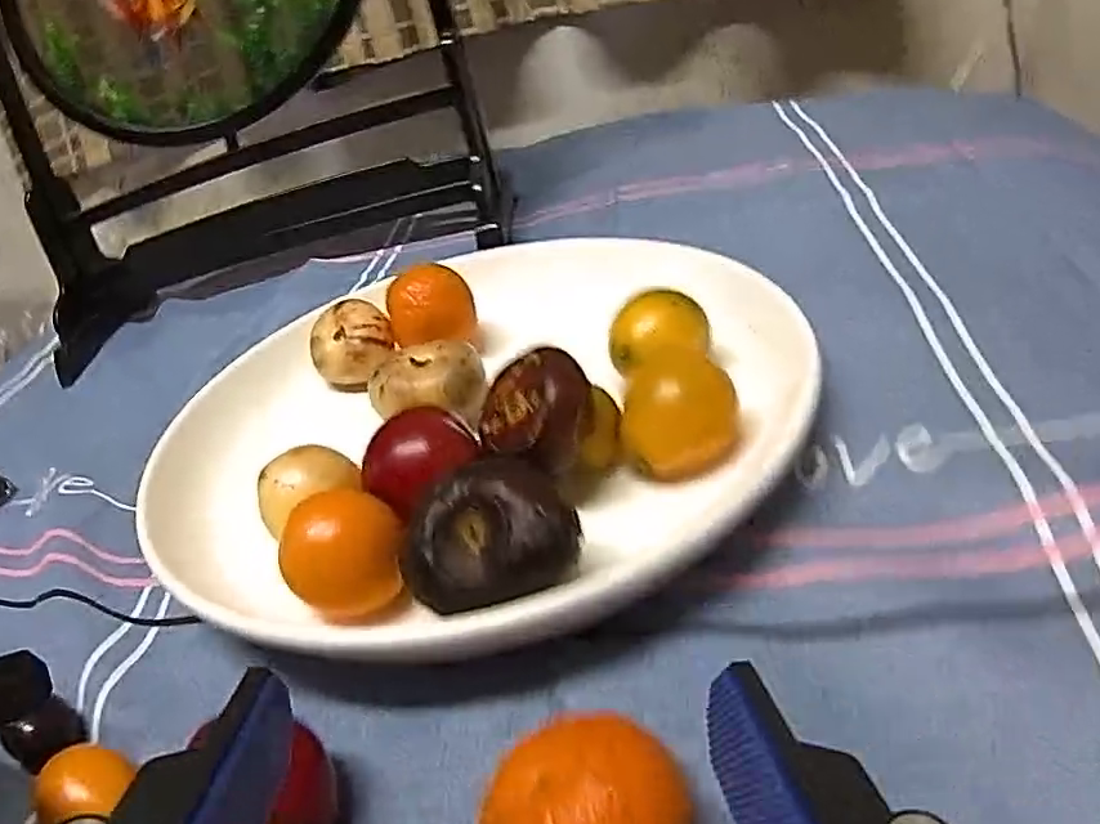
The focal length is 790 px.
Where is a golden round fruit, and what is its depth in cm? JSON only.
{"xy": [654, 319], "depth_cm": 27.7}
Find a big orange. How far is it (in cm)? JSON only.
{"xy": [582, 814], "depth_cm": 14.0}
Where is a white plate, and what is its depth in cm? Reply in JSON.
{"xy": [210, 551], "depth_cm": 27.2}
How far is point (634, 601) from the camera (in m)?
0.219
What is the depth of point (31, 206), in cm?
51.2
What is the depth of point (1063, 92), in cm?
84.9
